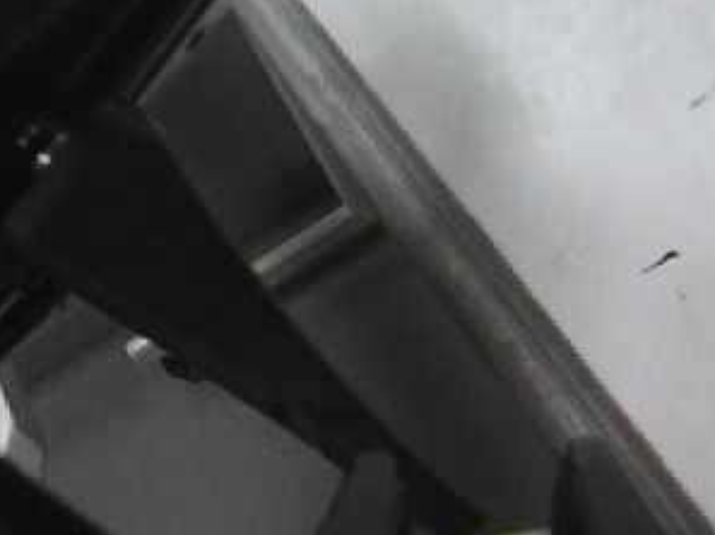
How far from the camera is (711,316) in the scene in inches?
8.13

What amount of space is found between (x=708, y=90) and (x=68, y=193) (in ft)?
0.367

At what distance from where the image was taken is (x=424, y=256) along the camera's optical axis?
0.270 metres

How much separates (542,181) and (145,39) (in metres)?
0.097

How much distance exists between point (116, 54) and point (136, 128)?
0.69 inches

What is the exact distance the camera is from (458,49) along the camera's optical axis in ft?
0.868

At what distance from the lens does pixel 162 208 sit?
0.161 metres

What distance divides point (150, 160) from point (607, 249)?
0.334 feet

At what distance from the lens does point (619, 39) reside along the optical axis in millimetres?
221

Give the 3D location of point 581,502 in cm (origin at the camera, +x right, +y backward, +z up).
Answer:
(1.9, -9.7, -1.9)

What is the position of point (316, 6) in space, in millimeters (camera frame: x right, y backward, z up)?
(-11, -316, 70)

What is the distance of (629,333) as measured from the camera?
0.224m

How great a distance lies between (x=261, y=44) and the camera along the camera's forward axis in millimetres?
330

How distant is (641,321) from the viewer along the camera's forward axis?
8.69 inches

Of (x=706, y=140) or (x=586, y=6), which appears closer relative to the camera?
(x=706, y=140)

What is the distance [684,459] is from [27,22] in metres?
0.134

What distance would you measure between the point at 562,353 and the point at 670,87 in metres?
0.059

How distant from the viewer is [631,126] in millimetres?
220

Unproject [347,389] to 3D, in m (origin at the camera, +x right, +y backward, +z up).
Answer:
(-0.001, -0.165, -0.017)
